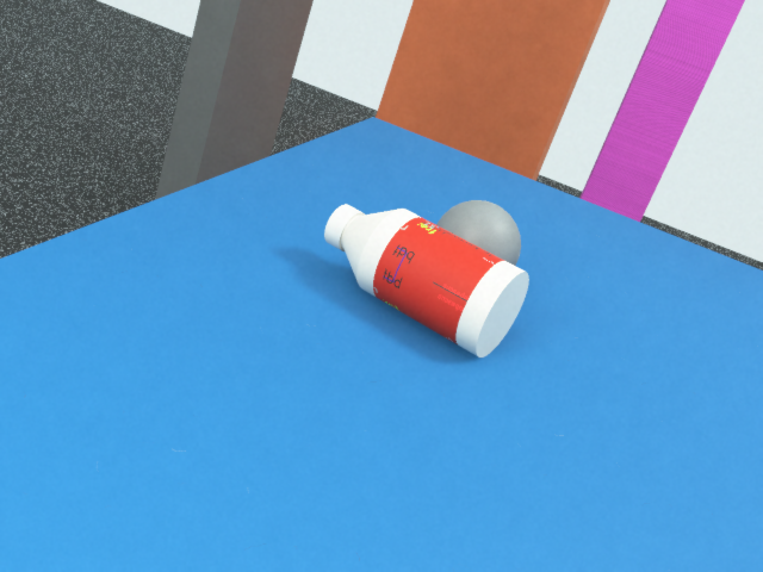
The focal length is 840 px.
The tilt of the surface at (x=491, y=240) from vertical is 29 degrees.
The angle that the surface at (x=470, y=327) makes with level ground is 80 degrees.
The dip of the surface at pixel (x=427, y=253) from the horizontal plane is 47 degrees.
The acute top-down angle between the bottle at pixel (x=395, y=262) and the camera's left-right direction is 33 degrees.
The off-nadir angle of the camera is 68 degrees.
